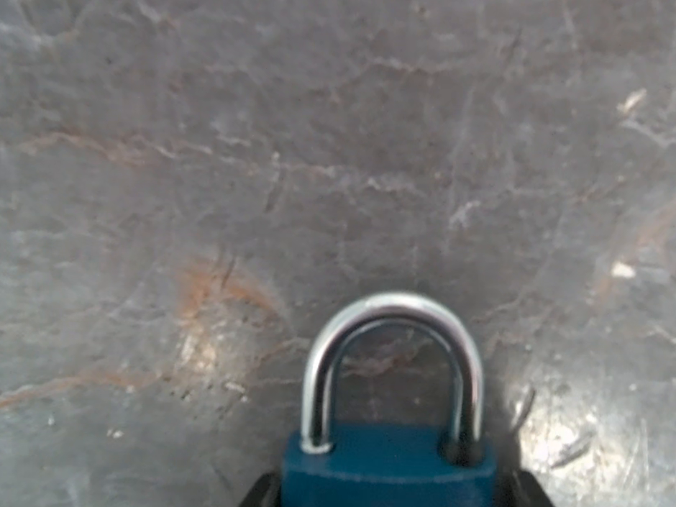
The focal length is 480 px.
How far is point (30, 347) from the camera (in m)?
0.090
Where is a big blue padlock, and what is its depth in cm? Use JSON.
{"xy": [385, 488], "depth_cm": 8.1}
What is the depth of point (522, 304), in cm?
8.9
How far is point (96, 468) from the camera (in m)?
0.095
